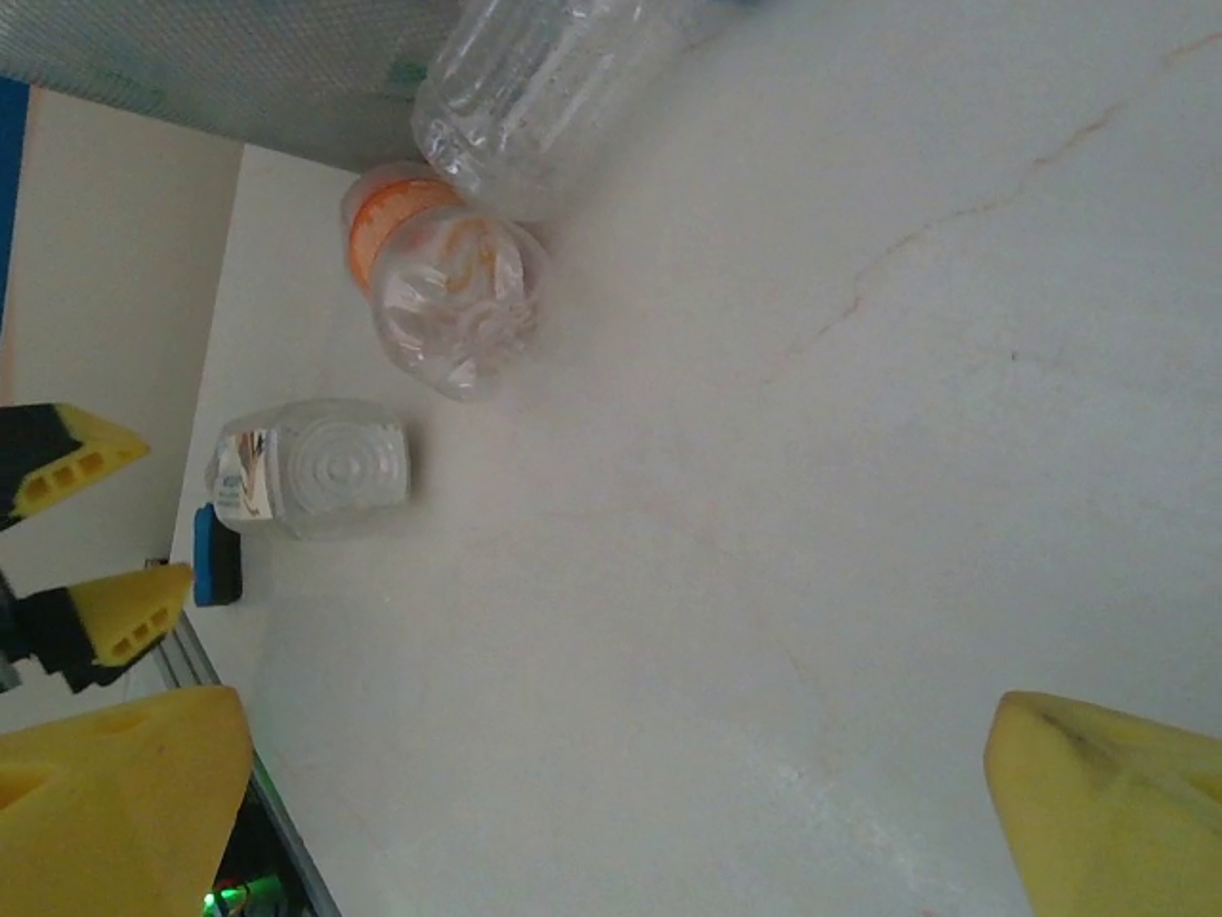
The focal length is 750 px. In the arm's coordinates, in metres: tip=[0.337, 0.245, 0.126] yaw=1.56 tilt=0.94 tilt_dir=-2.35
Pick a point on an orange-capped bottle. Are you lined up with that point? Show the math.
Orange-capped bottle: at (449, 285)
Where the gripper would land, going straight down: (962, 650)
Error right in the image: about -0.143 m
Error up in the image: about 0.111 m
Image right, in the arm's axes = (cos(yaw), sin(yaw)) = (cos(1.56), sin(1.56)) = (0.011, 1.000)
Image up, in the arm's axes = (-sin(yaw), cos(yaw)) = (-1.000, 0.011)
Move = error right * image right + error up * image up = -0.143 * (0.011, 1.000) + 0.111 * (-1.000, 0.011) = (-0.113, -0.142) m
Target = tip + move = (0.337, 0.245) + (-0.113, -0.142) = (0.224, 0.103) m
Length of the move = sqrt((-0.113)^2 + (-0.142)^2) = 0.181 m
Lined up (within 0.02 m)? 0.181 >= 0.02, so no
